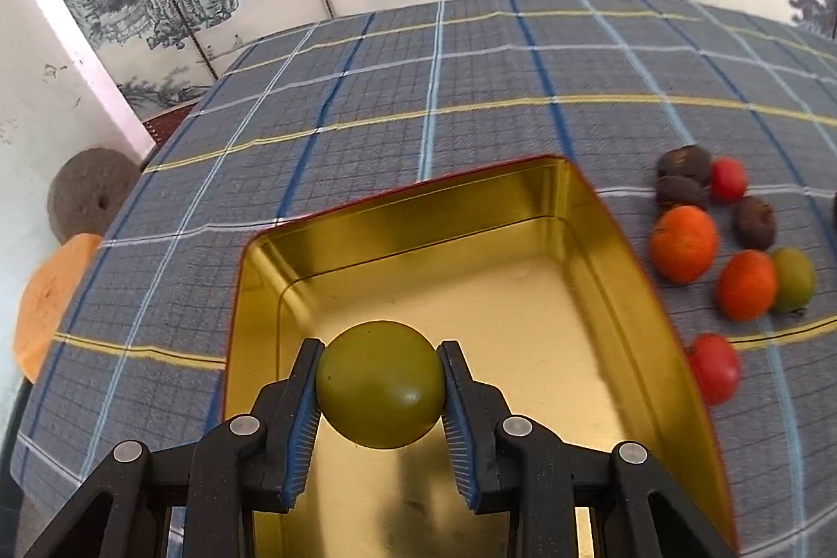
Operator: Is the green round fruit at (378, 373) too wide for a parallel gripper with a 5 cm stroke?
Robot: no
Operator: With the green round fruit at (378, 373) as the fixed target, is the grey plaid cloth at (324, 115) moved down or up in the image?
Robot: down
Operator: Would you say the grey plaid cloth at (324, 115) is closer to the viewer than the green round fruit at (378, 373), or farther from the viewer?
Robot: farther
